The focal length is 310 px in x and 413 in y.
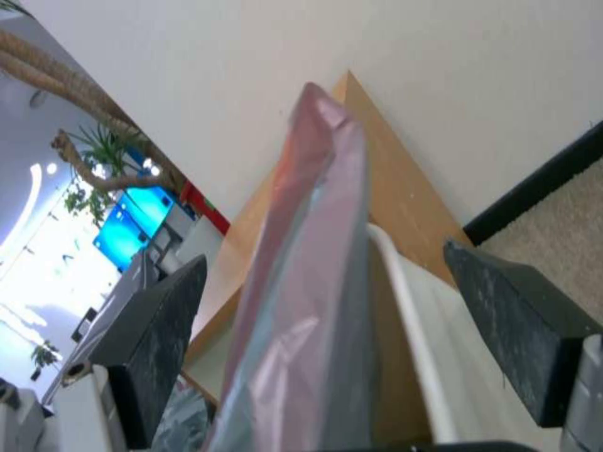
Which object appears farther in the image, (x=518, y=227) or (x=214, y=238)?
(x=214, y=238)

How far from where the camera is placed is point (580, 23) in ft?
1.804

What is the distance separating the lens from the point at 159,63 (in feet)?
2.181

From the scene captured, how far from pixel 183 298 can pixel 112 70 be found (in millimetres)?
751

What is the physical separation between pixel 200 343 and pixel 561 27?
750 millimetres

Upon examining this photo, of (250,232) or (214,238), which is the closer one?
(250,232)

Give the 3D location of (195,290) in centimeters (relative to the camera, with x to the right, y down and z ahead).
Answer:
(-4.1, 1.8, 11.8)

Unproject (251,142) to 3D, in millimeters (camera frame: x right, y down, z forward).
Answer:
(-118, -148, 714)

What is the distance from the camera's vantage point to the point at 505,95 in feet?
2.010

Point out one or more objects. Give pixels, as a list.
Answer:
- pink rim band (308,251)

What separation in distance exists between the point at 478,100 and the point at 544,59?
121 mm

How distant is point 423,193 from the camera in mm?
559

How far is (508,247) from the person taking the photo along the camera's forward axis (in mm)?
676

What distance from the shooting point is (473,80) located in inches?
23.88

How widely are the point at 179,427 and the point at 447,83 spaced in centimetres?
97.9

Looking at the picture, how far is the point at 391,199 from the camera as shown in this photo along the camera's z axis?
40.4cm

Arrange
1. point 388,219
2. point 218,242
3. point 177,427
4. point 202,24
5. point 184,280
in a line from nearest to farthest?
point 184,280, point 388,219, point 202,24, point 177,427, point 218,242

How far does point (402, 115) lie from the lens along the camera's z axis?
2.131ft
